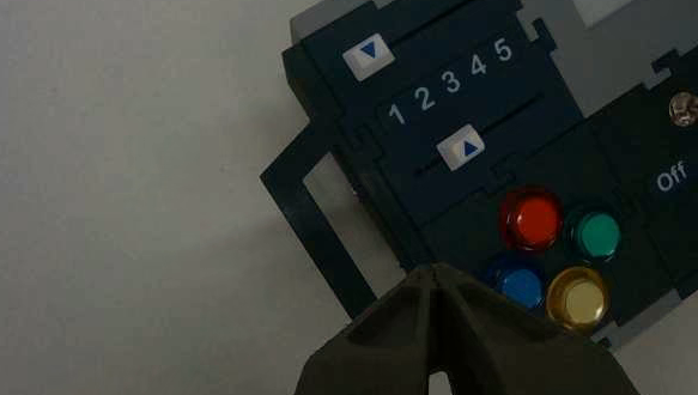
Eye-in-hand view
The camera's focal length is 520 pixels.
Give the pixel coordinates of the metal toggle switches.
[684, 109]

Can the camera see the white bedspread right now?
no

Which is the far one, the spot at [654, 370] or the spot at [570, 120]? Use a full sentence.
For the spot at [654, 370] versus the spot at [570, 120], the deeper object is the spot at [654, 370].

How distant is the spot at [219, 134] from the spot at [384, 214]? I need it in centimeters. Use a full sentence.
As the crow flies, the spot at [384, 214] to the spot at [219, 134] is 12.7 cm.

